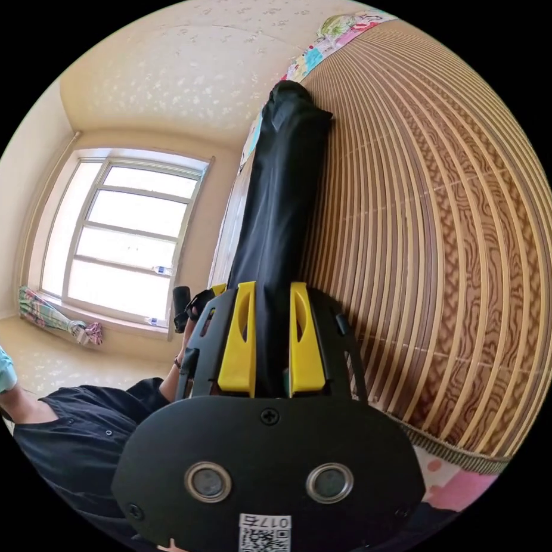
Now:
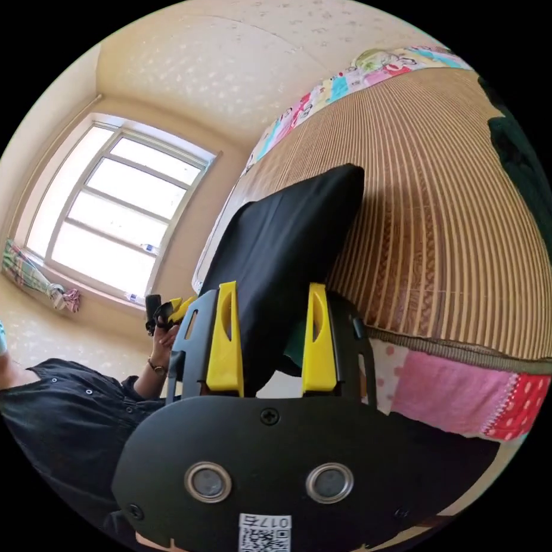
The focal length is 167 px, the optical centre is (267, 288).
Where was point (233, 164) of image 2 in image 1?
[228, 167]
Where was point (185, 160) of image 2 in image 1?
[179, 174]
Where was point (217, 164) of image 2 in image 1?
[212, 171]
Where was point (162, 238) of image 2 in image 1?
[172, 257]
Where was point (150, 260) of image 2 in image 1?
[165, 282]
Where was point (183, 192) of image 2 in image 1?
[185, 207]
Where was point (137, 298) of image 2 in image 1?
[158, 321]
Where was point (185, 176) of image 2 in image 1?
[184, 190]
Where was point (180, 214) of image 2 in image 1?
[185, 230]
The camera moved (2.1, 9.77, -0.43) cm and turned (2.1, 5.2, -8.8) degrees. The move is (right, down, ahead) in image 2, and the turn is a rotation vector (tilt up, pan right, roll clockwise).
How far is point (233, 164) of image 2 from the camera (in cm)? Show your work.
In image 1: (228, 167)
Lens distortion: too large to triangulate
Depth by eye ~ 167.1 cm
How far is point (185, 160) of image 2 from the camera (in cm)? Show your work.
In image 1: (179, 174)
Lens distortion: too large to triangulate
Depth by eye ~ 154.9 cm
